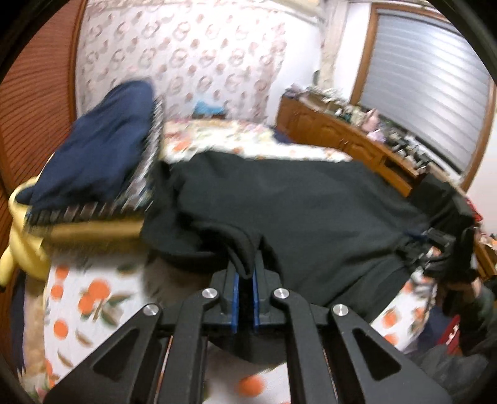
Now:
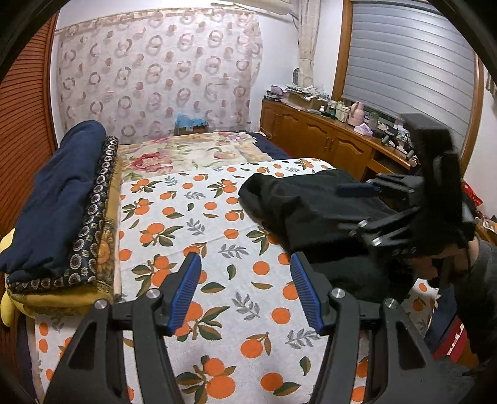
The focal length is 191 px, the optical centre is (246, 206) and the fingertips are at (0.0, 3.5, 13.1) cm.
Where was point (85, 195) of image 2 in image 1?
[141, 138]
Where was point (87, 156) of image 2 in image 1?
[143, 105]
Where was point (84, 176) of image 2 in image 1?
[142, 121]
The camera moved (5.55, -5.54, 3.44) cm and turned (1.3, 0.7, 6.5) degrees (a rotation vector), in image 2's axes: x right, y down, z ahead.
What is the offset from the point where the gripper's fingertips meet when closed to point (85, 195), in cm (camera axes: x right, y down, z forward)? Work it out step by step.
Match in image 1: (141, 138)
Lens distortion: too large to triangulate
Depth ~ 17.6 cm
Right of the camera ~ -20.2 cm
Down from the camera ~ -1.4 cm
From the fingertips = (right, down, depth) - fingertips = (-20.2, -1.4, 17.6) - (0.0, 3.5, 13.1) = (-20.2, -4.9, 4.5) cm
Between the fingers? no
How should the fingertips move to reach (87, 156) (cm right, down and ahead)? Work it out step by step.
Match in image 1: (143, 105)
Lens distortion: too large to triangulate
Depth ~ 20.0 cm
Right of the camera ~ -23.4 cm
Down from the camera ~ -7.3 cm
From the fingertips = (right, down, depth) - fingertips = (-23.4, -7.3, 20.0) - (0.0, 3.5, 13.1) = (-23.4, -10.8, 6.9) cm
Between the fingers? no
